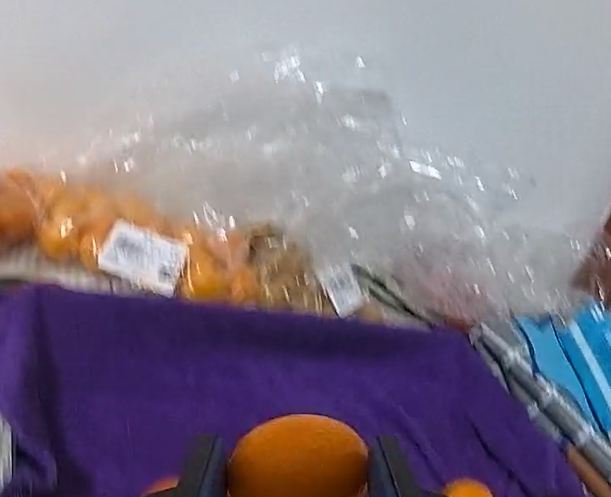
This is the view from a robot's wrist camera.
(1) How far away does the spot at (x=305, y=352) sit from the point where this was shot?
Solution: 34.7 centimetres
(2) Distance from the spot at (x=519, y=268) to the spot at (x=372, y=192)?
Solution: 24.1 centimetres
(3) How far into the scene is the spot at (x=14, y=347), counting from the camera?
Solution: 21.7 centimetres
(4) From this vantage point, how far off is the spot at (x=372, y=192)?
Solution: 47.7 centimetres
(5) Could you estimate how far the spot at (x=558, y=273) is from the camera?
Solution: 62.2 centimetres
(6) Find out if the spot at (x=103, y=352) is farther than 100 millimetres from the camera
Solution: yep
